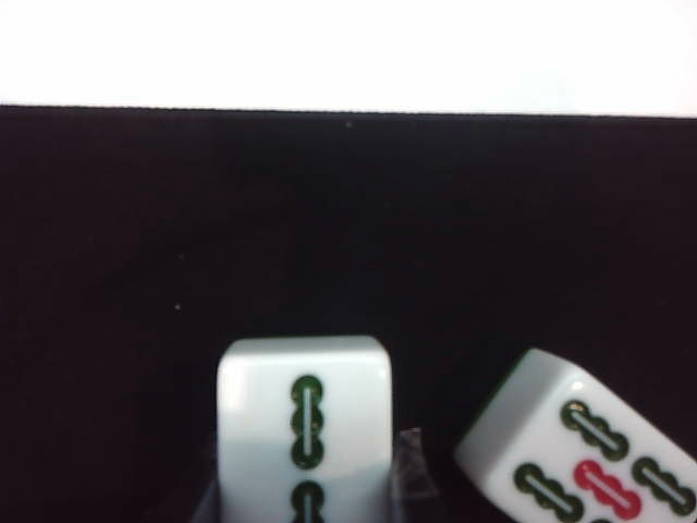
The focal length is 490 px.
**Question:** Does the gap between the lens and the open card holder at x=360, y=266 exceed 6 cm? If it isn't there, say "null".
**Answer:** null

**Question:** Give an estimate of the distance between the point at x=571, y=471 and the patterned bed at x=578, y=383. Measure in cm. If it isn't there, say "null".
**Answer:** null

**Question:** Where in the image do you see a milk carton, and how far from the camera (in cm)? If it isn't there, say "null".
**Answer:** null

**Question:** how far is it the point at x=453, y=153 to the tile at x=303, y=421
Measure in cm. If it isn't there, say "null".
**Answer:** approx. 7.0 cm

